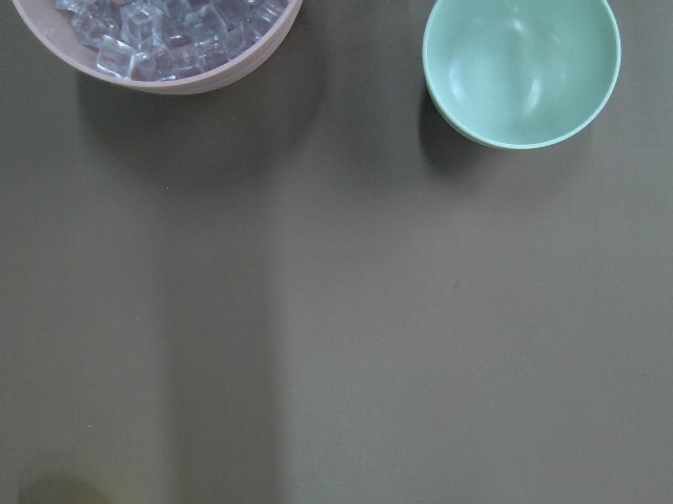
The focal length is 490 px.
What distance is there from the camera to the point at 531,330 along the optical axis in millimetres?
383

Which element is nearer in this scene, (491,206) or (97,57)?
(97,57)

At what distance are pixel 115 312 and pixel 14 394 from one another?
10.7 cm

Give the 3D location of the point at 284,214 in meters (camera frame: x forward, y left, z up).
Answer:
(0.389, 0.043, 0.029)

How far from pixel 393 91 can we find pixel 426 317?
182 millimetres

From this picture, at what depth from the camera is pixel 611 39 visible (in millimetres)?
333

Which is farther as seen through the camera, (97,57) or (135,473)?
(135,473)

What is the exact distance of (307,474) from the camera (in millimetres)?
387

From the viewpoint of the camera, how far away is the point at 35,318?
39.4 centimetres

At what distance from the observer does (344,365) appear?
387mm

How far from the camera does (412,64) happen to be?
387 millimetres

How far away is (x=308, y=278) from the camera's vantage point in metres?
0.388

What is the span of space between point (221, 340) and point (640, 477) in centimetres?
34.8

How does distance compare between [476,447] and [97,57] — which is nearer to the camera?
[97,57]

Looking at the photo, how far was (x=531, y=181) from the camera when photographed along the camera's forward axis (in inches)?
15.10

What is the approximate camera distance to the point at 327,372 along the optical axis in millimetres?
387

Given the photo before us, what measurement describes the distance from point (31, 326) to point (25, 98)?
186 millimetres

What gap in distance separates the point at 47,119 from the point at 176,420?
0.266 m

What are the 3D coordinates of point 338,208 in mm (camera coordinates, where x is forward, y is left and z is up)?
(388, 0, 34)

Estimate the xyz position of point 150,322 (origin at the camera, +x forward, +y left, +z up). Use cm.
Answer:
(39.1, 15.0, -5.8)

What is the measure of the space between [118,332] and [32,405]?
94mm
